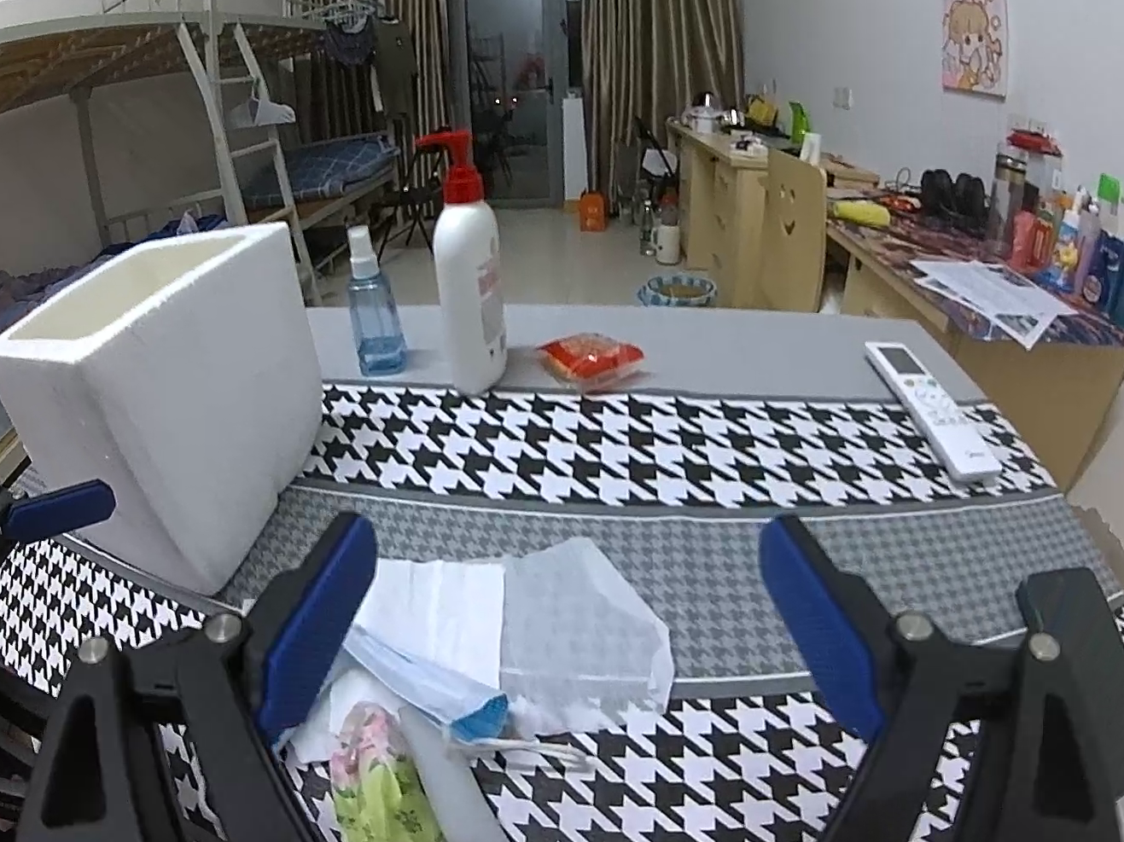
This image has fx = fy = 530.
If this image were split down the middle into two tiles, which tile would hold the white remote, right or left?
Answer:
Right
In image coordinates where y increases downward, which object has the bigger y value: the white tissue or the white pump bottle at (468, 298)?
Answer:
The white tissue
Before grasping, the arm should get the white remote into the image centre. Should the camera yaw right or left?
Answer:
Right
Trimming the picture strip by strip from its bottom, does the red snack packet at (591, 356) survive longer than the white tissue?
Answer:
Yes
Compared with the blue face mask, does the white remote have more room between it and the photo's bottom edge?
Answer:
Yes
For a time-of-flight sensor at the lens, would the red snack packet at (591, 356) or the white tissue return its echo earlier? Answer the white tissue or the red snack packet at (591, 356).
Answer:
The white tissue
